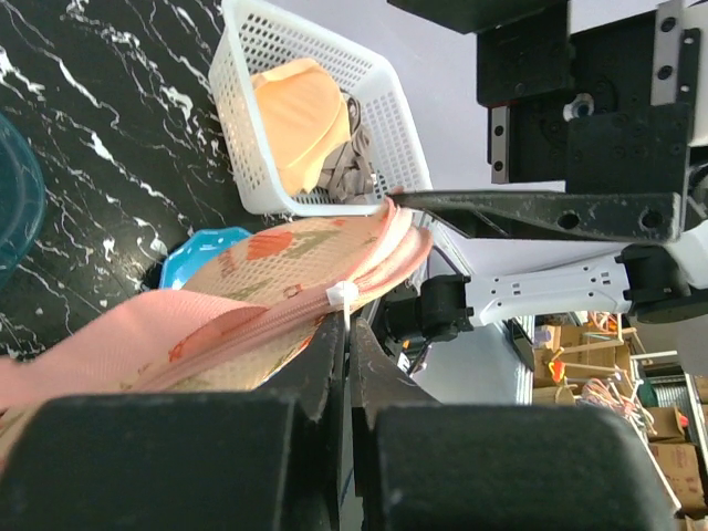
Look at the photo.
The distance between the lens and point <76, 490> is 3.0 centimetres.
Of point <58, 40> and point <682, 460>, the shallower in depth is point <58, 40>.
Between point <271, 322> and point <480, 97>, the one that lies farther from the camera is point <480, 97>.
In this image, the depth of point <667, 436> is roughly 327.3 centimetres.
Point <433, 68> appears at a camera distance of 71.4 centimetres.
